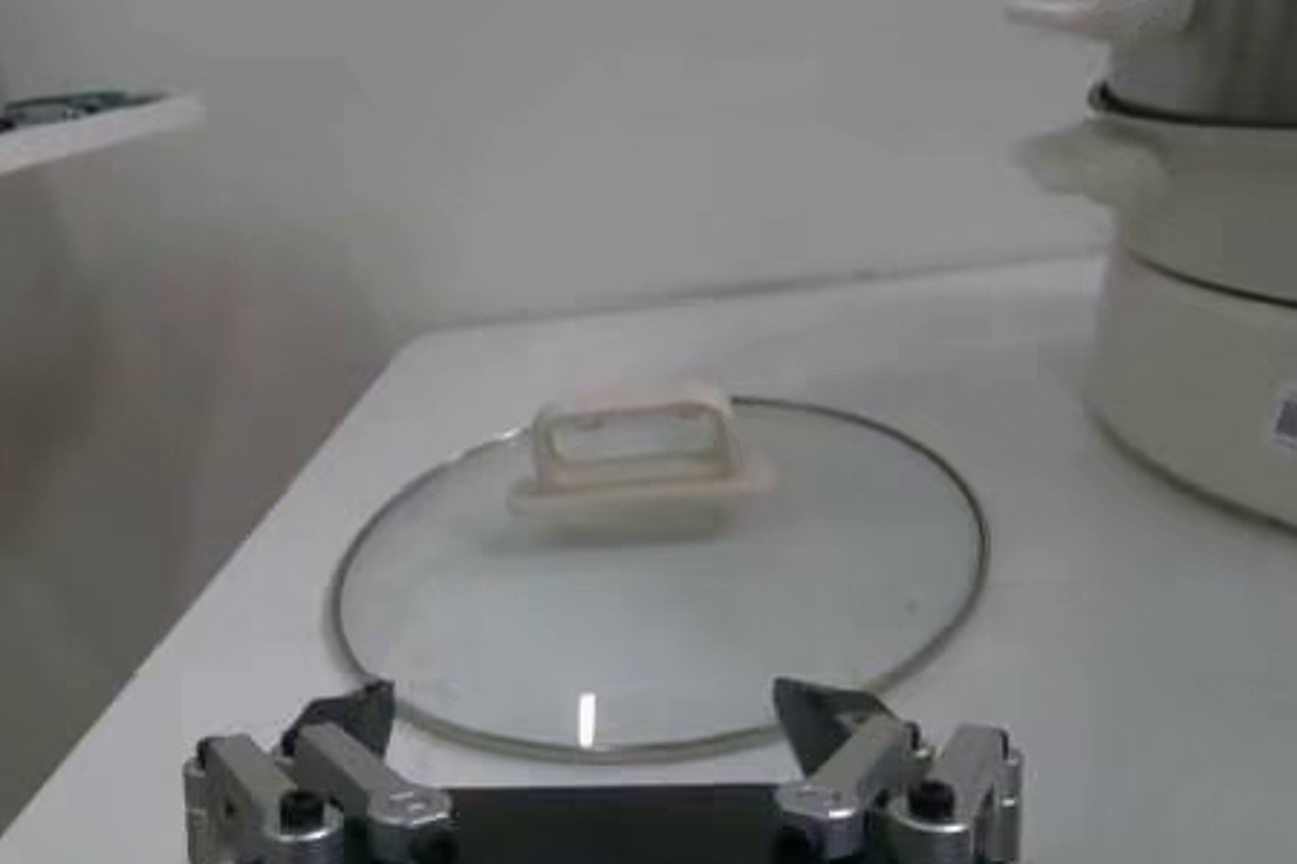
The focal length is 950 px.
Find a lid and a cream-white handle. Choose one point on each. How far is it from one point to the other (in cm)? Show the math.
Lid: at (665, 553), depth: about 41.2 cm
Cream-white handle: at (1128, 4), depth: about 33.8 cm
Offset in the image plane: about 25.6 cm
Depth offset = 41.2 - 33.8 = 7.4 cm
Distance = sqrt(offset in the image plane^2 + depth offset^2) = sqrt(25.6^2 + 7.4^2) = 26.6 cm
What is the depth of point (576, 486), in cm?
42.2
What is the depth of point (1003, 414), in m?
0.479
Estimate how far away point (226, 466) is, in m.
0.871
